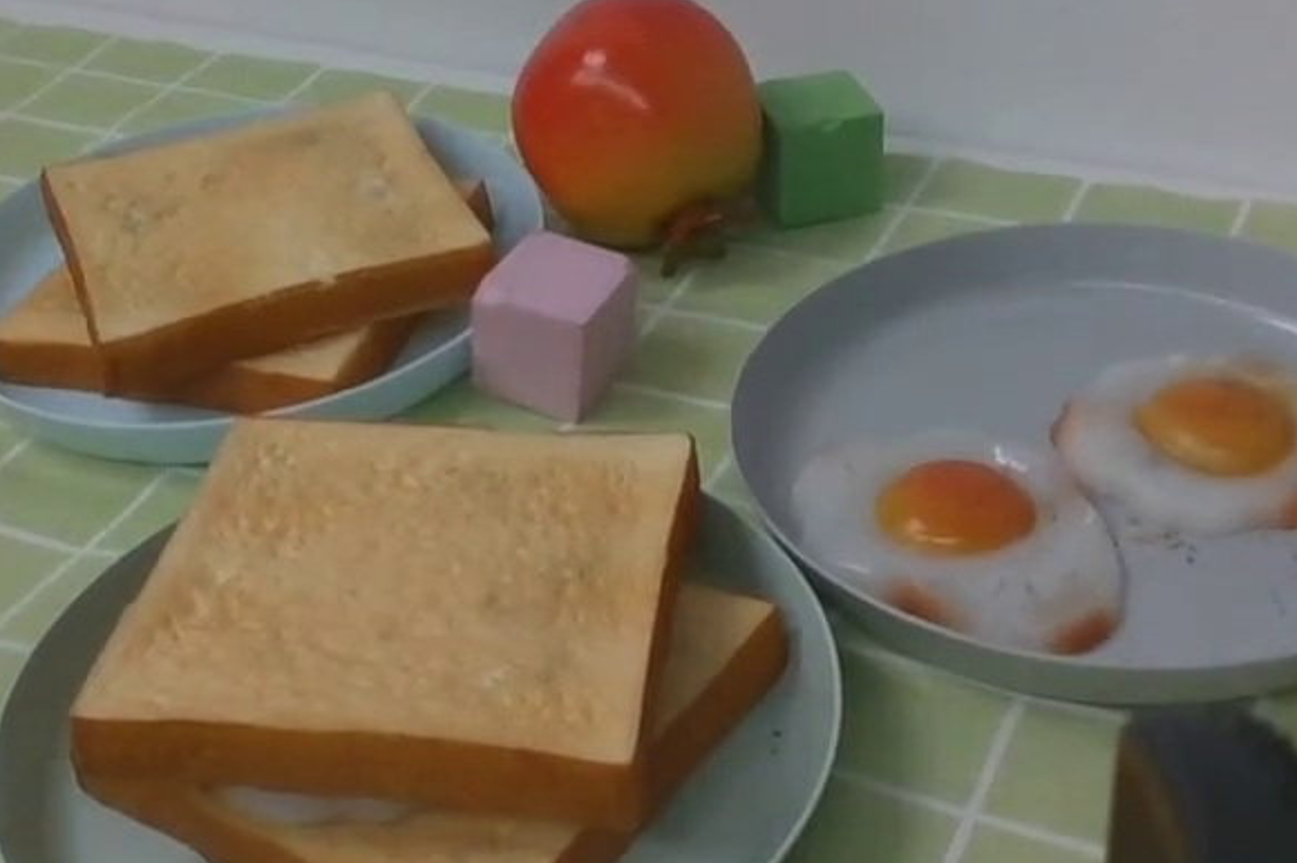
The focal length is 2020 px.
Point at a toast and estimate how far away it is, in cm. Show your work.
Position in the image: (396, 618)
Edge pixels: (147, 581), (665, 633)
Size in pixels = sqrt((665 - 147)^2 + (633 - 581)^2) = 521 px
Actual size: about 11.6 cm
Depth = focal length * actual size / size in pixels = 2020 * 11.6 / 521 = 45.0 cm
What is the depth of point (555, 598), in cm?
43.7
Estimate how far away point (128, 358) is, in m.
0.562
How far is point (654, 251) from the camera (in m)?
0.640
